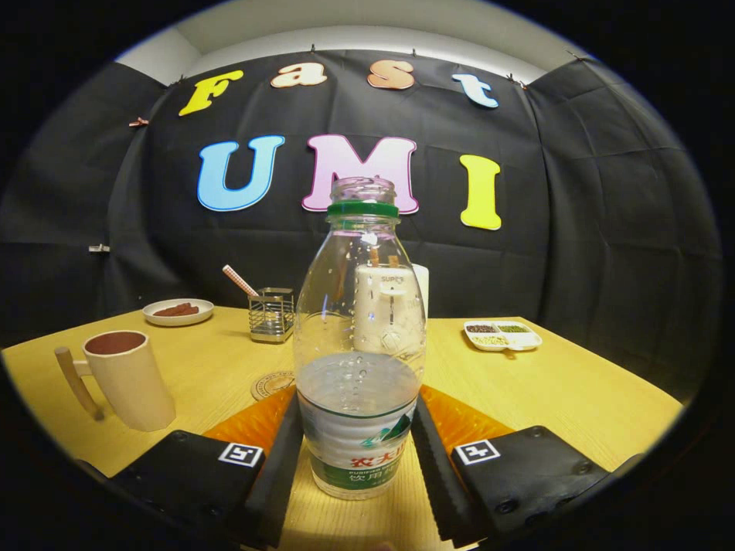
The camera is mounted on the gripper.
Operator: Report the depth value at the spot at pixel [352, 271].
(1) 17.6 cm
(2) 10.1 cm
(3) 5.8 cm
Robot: 2
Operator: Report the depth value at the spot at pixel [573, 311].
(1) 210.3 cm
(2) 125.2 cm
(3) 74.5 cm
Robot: 3
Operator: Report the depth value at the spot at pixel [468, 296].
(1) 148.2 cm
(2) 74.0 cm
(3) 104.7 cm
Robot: 2
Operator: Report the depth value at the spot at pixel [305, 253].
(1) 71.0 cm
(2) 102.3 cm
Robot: 1
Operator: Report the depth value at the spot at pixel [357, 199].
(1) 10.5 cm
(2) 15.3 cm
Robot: 1
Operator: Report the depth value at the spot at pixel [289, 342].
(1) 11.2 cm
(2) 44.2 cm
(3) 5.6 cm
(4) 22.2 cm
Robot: 2
